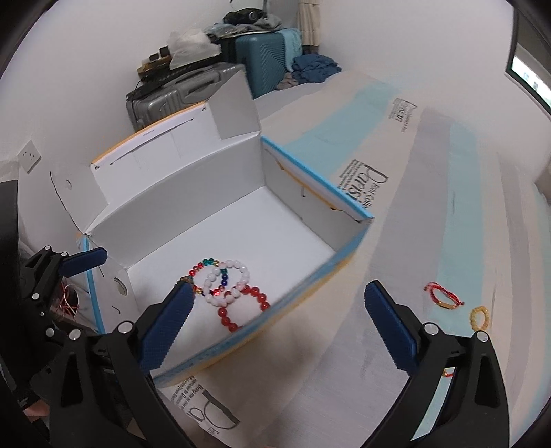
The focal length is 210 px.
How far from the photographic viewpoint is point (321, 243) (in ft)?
1.14

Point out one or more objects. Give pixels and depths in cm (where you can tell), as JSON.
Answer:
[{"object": "yellow bead ring", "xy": [479, 316]}, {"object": "striped bedspread", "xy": [447, 172], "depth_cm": 50.6}, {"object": "red cord bracelet", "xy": [444, 294]}, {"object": "open white cardboard box", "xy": [193, 192], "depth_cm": 32.6}]

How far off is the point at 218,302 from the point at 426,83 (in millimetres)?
1171

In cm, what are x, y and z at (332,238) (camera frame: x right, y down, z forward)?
(8.0, 2.2, 32.6)

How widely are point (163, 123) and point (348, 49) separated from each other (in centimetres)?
97.5

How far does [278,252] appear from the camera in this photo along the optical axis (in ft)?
1.12

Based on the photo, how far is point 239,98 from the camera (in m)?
0.33

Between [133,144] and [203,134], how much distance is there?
18.4 cm

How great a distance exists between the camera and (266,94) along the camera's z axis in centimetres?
74.8

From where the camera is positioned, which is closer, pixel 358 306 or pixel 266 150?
pixel 358 306

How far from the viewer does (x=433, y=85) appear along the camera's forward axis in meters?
0.65

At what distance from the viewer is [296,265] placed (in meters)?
0.33

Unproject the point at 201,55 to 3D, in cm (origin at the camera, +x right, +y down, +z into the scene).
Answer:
(-28.8, -60.6, 54.0)

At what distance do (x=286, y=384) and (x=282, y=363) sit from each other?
0.03 metres

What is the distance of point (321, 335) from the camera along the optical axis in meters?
0.27

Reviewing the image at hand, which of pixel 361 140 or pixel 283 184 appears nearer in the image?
pixel 283 184

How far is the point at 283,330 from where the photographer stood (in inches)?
10.61
